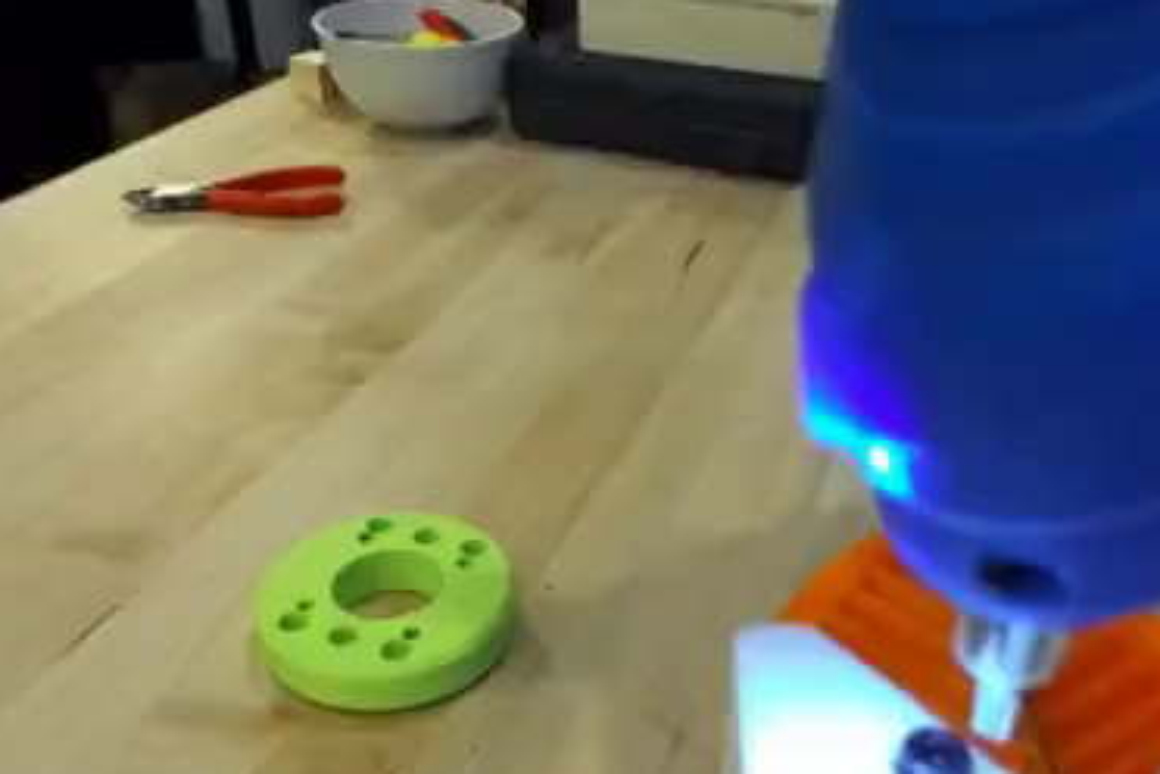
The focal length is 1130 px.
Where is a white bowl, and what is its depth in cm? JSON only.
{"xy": [422, 88], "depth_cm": 80.4}
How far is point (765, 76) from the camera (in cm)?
79.7
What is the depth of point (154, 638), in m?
0.399
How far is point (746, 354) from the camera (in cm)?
59.0
